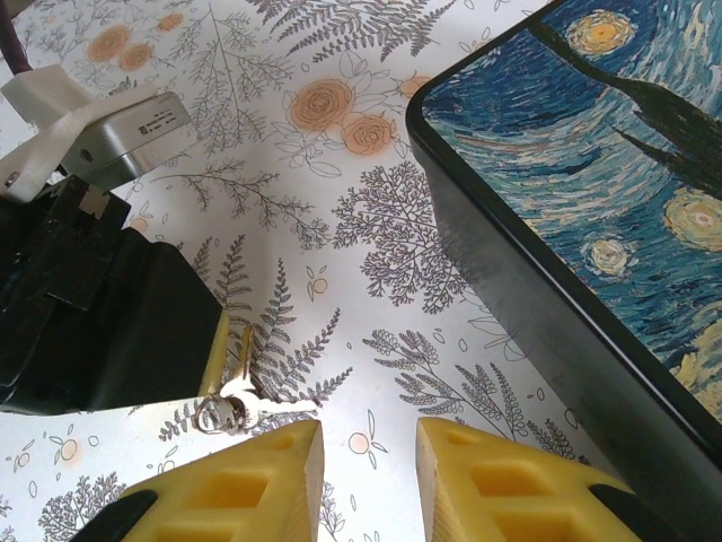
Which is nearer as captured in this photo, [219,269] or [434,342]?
[434,342]

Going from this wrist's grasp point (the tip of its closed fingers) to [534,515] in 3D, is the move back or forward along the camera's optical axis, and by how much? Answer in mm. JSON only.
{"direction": "back", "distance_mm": 36}

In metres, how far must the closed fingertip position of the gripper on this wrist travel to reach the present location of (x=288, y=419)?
0.105

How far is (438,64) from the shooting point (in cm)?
25.0

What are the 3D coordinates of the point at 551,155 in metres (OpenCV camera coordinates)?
(0.048, -0.029, 0.112)

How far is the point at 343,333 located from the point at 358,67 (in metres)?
0.166

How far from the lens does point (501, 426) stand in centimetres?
16.7

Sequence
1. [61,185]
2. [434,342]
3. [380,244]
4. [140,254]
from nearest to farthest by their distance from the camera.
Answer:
1. [61,185]
2. [140,254]
3. [434,342]
4. [380,244]

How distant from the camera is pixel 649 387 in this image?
0.285 feet

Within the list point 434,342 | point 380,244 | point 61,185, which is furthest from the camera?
point 380,244

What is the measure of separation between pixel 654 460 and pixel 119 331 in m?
0.158

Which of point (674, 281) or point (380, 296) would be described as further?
point (380, 296)

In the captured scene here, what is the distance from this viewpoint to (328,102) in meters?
0.260

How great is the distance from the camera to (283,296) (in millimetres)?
214

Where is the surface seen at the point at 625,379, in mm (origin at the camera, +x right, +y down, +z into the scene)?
(56, 23, 93)

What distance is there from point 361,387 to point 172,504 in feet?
0.426

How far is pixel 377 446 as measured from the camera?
0.175 m

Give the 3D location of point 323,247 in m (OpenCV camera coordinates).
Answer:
(-0.020, -0.011, 0.220)

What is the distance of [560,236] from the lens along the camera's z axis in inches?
4.03

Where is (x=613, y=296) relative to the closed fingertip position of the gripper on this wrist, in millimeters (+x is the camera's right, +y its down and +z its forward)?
(52, -30, 1)

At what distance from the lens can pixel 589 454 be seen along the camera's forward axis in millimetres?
156

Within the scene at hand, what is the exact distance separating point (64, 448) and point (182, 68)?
0.252 meters

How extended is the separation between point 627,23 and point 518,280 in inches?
3.10

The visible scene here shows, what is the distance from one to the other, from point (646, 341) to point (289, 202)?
0.184 metres

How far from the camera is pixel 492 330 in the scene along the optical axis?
0.183 metres

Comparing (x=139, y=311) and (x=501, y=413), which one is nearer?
(x=139, y=311)

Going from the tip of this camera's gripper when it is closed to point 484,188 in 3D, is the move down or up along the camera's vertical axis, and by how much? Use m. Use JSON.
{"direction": "up", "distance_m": 0.057}
